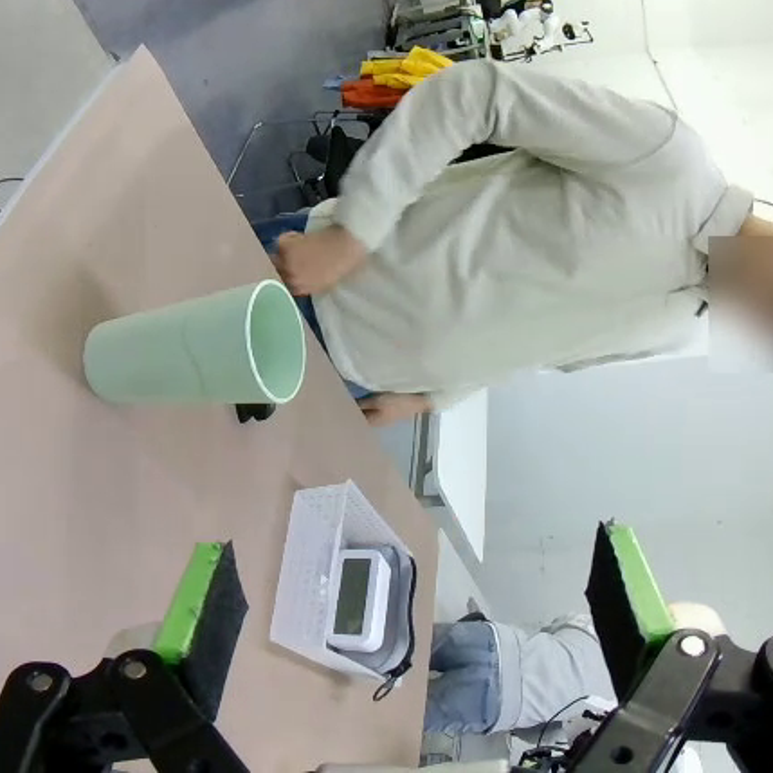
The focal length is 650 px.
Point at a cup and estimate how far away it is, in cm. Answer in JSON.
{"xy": [195, 346], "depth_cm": 43.2}
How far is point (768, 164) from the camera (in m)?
3.727
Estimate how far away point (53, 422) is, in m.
0.441
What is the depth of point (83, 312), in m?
0.483
